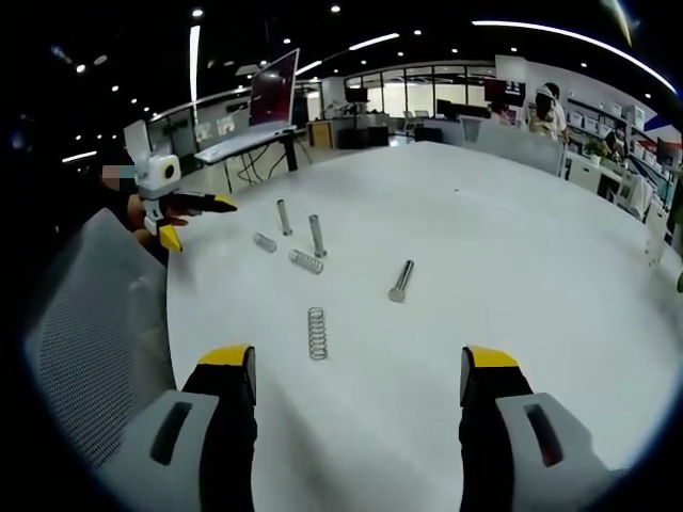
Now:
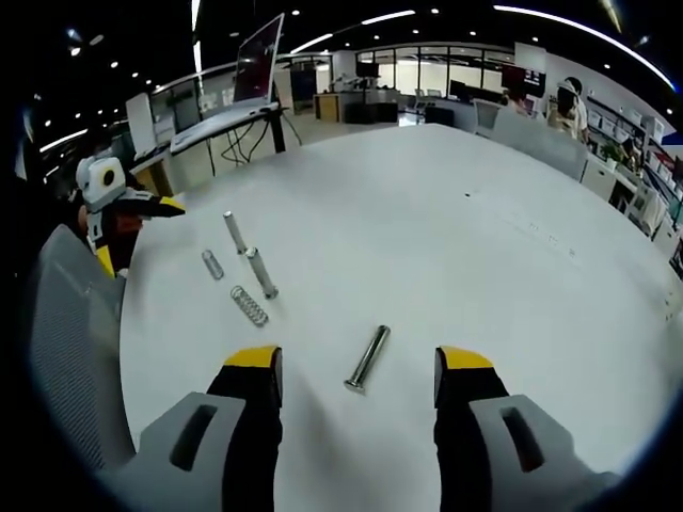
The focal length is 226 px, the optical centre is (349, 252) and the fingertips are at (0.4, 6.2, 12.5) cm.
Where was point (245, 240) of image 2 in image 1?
[290, 224]
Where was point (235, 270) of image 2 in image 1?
[286, 244]
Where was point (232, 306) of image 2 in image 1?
[289, 266]
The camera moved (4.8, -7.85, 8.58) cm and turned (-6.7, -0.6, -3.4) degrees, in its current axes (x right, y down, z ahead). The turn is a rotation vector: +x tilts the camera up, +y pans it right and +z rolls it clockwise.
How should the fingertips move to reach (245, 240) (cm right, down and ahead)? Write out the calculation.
Same point in image 1: (290, 224)
Lens distortion: too large to triangulate
Estimated depth ≈ 29.3 cm
Right of the camera ≈ -14.5 cm
Down from the camera ≈ -1.7 cm
From the fingertips = (right, down, depth) − fingertips = (-14.5, -1.7, 29.3) − (0.4, 6.2, 12.5) = (-14.9, -7.9, 16.8) cm
Between the fingers? no
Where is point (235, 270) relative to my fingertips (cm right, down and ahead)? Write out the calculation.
Same point in image 1: (286, 244)
Lens distortion: small
With the camera's turn undone = (286, 244) rotated by (6.7, 0.6, 3.4) degrees = (289, 214)
Disparity in y = 214 − 270 = -56 px
Pixels from centre = 214 − 252 = -38 px
Depth = (focal length × move down − pixels from centre × move ahead) / disparity = (226 × (-7.85) − (-38) × 8.58) / (-56) = (-1774.1 − (-326.04)) / (-56) = -1448.06 / (-56) = 25.9 cm
Right of the camera ≈ -14.4 cm
Down from the camera ≈ 2.2 cm
From the fingertips = (right, down, depth) − fingertips = (-14.4, 2.2, 25.9) − (0.4, 6.2, 12.5) = (-14.8, -4.0, 13.4) cm
Between the fingers? no
